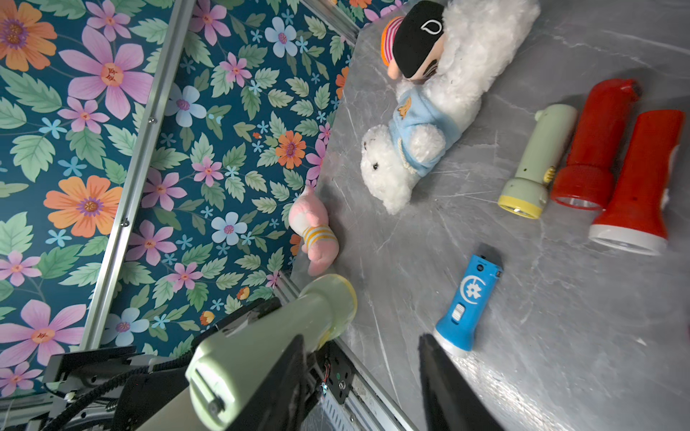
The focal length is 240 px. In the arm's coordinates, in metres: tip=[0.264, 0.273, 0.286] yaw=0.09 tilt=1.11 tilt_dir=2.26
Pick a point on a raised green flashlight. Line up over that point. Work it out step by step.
Raised green flashlight: pixel (243, 354)
Spot straight below the gripper: (548, 326)
Gap right in the image ≈ -0.060 m
Gap up in the image ≈ -0.007 m
Image right, in the arm's axes = (cos(yaw), sin(yaw)) = (cos(0.09), sin(0.09)) = (0.996, 0.090)
Image up, in the arm's axes = (-sin(yaw), cos(yaw)) = (-0.090, 0.996)
Move = gap right · image right + gap up · image up = -0.060 · (0.996, 0.090) + (-0.007) · (-0.090, 0.996) = (-0.059, -0.012) m
New position = tip + move = (0.264, 0.273) + (-0.059, -0.012) = (0.205, 0.261) m
Distance to move = √((-0.059)² + (-0.012)²) = 0.060 m
Lined up already (within 0.02 m)? 0.060 ≥ 0.02, so no
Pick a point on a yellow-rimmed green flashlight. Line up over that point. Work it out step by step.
Yellow-rimmed green flashlight: pixel (541, 153)
Spot straight below the gripper: (548, 326)
Gap right in the image ≈ 0.041 m (as if seen from straight overhead; perspective puts the point's pixel left of the landing spot)
Gap up in the image ≈ 0.169 m
Image right, in the arm's axes = (cos(yaw), sin(yaw)) = (cos(0.09), sin(0.09)) = (0.996, 0.090)
Image up, in the arm's axes = (-sin(yaw), cos(yaw)) = (-0.090, 0.996)
Move = gap right · image right + gap up · image up = 0.041 · (0.996, 0.090) + 0.169 · (-0.090, 0.996) = (0.026, 0.172) m
New position = tip + move = (0.264, 0.273) + (0.026, 0.172) = (0.290, 0.445) m
Distance to move = √(0.026² + 0.172²) = 0.174 m
Lined up already (within 0.02 m)? 0.174 ≥ 0.02, so no
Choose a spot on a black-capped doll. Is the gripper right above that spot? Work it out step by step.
Black-capped doll: pixel (414, 40)
Spot straight below the gripper: (548, 326)
Gap right in the image ≈ -0.064 m
Gap up in the image ≈ 0.391 m
Image right, in the arm's axes = (cos(yaw), sin(yaw)) = (cos(0.09), sin(0.09)) = (0.996, 0.090)
Image up, in the arm's axes = (-sin(yaw), cos(yaw)) = (-0.090, 0.996)
Move = gap right · image right + gap up · image up = -0.064 · (0.996, 0.090) + 0.391 · (-0.090, 0.996) = (-0.099, 0.384) m
New position = tip + move = (0.264, 0.273) + (-0.099, 0.384) = (0.165, 0.657) m
Distance to move = √((-0.099)² + 0.384²) = 0.397 m
Lined up (within 0.02 m)? 0.397 ≥ 0.02, so no
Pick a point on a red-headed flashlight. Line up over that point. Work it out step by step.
Red-headed flashlight: pixel (597, 142)
Spot straight below the gripper: (548, 326)
Gap right in the image ≈ 0.086 m
Gap up in the image ≈ 0.159 m
Image right, in the arm's axes = (cos(yaw), sin(yaw)) = (cos(0.09), sin(0.09)) = (0.996, 0.090)
Image up, in the arm's axes = (-sin(yaw), cos(yaw)) = (-0.090, 0.996)
Move = gap right · image right + gap up · image up = 0.086 · (0.996, 0.090) + 0.159 · (-0.090, 0.996) = (0.071, 0.166) m
New position = tip + move = (0.264, 0.273) + (0.071, 0.166) = (0.335, 0.439) m
Distance to move = √(0.071² + 0.166²) = 0.181 m
Lined up already (within 0.02 m)? 0.181 ≥ 0.02, so no
